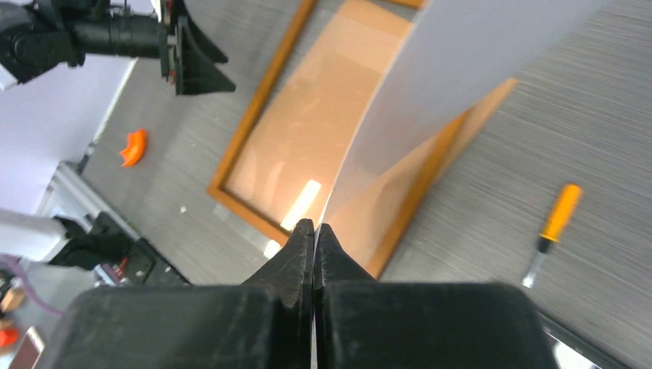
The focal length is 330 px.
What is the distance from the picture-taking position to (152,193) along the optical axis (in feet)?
2.26

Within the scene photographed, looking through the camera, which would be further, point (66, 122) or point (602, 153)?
point (66, 122)

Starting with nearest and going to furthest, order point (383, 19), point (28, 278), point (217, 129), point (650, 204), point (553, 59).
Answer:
1. point (650, 204)
2. point (553, 59)
3. point (383, 19)
4. point (217, 129)
5. point (28, 278)

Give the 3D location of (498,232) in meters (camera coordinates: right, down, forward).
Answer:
(0.232, 0.058, 0.435)

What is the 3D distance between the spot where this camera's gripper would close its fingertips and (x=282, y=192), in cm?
41.9

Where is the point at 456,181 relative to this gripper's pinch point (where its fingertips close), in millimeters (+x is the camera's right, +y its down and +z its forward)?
(190, -29, 312)

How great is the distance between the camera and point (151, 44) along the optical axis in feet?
1.44

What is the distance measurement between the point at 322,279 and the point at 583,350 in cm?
44.5

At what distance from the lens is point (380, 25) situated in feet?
1.73

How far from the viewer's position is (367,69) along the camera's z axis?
52.7 centimetres

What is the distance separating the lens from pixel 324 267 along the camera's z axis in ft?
0.30

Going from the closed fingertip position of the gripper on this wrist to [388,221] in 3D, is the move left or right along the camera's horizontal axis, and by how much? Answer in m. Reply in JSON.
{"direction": "right", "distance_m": 0.101}

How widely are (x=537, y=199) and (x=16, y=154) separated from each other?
40.20 inches

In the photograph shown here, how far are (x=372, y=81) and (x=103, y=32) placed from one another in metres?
0.37

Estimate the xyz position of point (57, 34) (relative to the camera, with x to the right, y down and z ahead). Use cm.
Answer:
(-30.4, -17.7, 37.8)

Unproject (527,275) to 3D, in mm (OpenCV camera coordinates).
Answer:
(259, 110, 417)

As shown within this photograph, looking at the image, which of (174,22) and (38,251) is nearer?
(174,22)

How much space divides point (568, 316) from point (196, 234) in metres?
0.59

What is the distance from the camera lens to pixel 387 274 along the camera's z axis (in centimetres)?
48.6

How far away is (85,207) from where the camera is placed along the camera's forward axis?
76.5 cm

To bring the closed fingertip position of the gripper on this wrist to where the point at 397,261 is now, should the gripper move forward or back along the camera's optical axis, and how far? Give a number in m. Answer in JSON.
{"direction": "forward", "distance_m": 0.332}

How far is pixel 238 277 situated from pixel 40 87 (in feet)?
1.98

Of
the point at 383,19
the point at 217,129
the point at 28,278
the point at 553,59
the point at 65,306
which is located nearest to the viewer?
the point at 553,59

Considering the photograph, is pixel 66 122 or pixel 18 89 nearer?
pixel 18 89

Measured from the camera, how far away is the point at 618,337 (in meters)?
0.38

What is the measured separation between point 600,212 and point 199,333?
503 millimetres

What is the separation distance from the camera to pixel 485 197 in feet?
1.46
